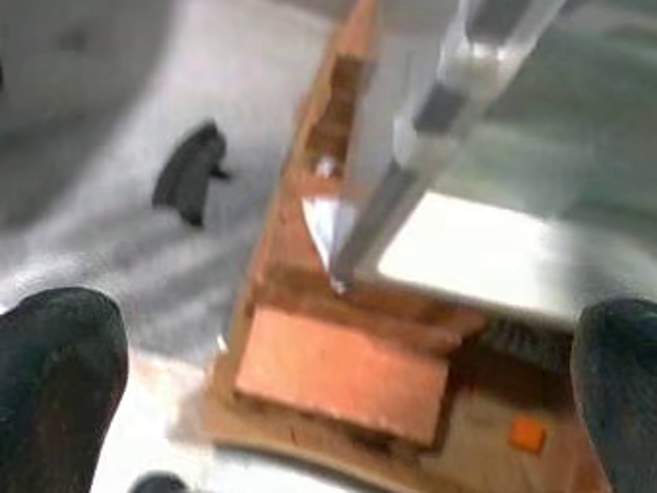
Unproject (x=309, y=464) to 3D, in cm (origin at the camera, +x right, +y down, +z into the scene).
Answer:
(-2.1, 22.5, 79.3)

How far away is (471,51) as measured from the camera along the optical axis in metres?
0.36

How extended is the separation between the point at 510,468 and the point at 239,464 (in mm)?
286

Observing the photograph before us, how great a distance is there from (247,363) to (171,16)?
0.45 metres

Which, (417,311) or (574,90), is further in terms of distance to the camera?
(417,311)

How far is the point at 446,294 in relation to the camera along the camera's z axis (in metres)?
0.64

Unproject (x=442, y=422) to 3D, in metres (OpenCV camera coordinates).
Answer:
(0.121, 0.188, 0.829)

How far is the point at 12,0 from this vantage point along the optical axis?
0.92m

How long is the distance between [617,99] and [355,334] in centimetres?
36.3

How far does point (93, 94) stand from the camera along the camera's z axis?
0.90 meters

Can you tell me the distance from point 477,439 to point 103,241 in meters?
0.46

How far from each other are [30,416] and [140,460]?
2.426ft

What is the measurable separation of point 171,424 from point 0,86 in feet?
1.43

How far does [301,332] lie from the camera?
77.3 centimetres

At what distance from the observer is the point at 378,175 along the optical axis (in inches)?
19.52

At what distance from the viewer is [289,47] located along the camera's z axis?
96.5 centimetres

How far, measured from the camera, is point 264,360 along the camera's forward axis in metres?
0.76

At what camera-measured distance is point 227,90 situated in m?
0.93

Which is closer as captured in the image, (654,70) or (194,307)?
(654,70)

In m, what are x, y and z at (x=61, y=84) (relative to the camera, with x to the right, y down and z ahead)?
(-0.310, -0.187, 0.896)

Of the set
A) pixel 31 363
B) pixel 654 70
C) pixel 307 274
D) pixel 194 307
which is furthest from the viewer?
pixel 194 307

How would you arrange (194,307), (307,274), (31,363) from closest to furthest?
(31,363), (307,274), (194,307)

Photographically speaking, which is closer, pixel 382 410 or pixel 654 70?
pixel 654 70
